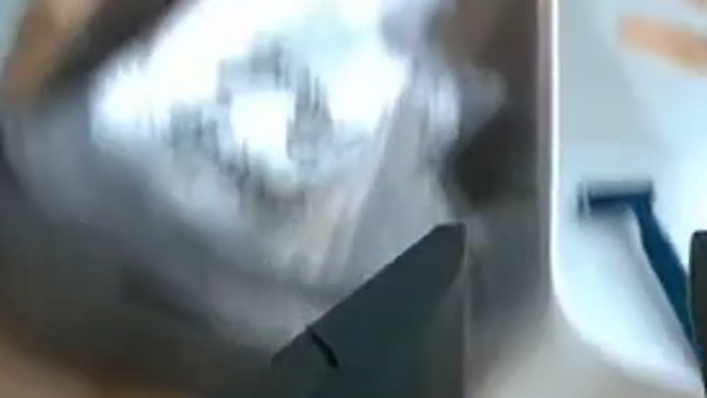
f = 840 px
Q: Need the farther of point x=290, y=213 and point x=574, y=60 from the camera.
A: Point x=574, y=60.
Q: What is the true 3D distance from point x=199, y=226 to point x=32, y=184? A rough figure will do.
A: ~0.04 metres.
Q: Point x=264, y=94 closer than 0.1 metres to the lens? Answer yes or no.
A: No.
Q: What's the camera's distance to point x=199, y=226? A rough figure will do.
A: ~0.22 metres.
